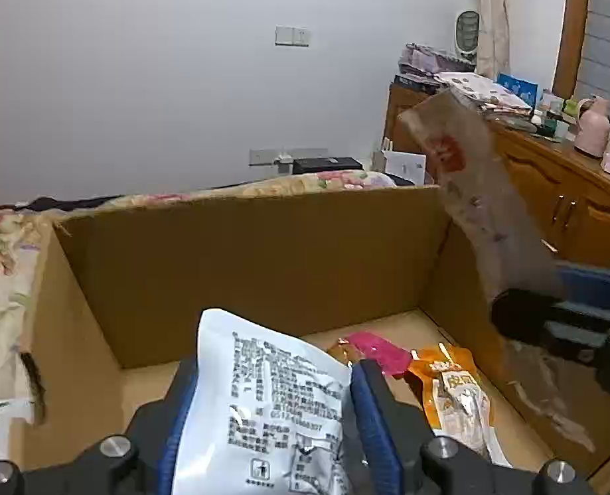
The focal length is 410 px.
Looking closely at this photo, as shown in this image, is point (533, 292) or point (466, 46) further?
point (466, 46)

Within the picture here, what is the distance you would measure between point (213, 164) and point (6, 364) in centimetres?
151.7

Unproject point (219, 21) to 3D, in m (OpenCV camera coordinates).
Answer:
(-0.358, -0.986, 1.552)

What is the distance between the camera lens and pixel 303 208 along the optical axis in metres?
0.264

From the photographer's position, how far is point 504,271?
131 mm

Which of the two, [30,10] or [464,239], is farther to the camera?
[30,10]

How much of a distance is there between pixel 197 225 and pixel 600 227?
1370mm

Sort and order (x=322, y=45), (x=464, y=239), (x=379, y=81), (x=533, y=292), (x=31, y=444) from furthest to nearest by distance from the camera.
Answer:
(x=379, y=81) → (x=322, y=45) → (x=464, y=239) → (x=533, y=292) → (x=31, y=444)

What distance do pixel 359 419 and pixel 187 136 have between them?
1851 millimetres

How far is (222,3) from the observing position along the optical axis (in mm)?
1511

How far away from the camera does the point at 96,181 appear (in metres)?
1.682

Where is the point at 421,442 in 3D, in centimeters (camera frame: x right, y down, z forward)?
(2.6, 4.3, 8.1)

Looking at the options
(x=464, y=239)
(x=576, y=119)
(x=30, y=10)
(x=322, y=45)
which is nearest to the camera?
(x=464, y=239)

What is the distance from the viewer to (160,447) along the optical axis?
74 mm

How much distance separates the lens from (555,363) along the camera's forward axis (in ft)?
0.431

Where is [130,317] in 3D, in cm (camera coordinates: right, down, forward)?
(-11.3, 4.5, 24.6)

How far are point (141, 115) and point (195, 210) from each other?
163.6 cm

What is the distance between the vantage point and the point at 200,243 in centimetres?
24.4

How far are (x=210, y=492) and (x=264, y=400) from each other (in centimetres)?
2.9

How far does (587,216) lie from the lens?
115.4 centimetres

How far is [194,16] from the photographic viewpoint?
1.490 metres

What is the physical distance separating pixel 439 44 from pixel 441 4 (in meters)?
0.240

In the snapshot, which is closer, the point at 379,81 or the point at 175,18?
the point at 175,18
